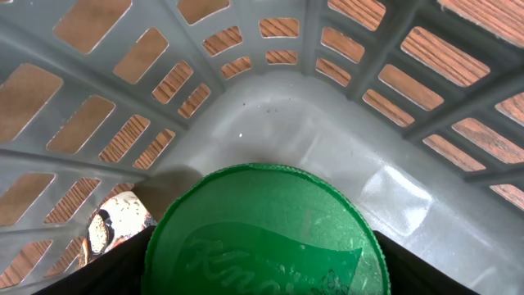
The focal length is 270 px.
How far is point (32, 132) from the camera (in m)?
0.08
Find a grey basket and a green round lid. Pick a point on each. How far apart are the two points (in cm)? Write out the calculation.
Grey basket: pixel (288, 118), depth ≈ 15.4 cm
Green round lid: pixel (264, 233), depth ≈ 6.9 cm
Difference across the image ≈ 4.2 cm
Depth difference = 15.4 - 6.9 = 8.5 cm
Distance = √(difference across the image² + depth difference²) = √(4.2² + 8.5²) = 9.5 cm
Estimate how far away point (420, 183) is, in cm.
13.8
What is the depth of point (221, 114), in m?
0.16
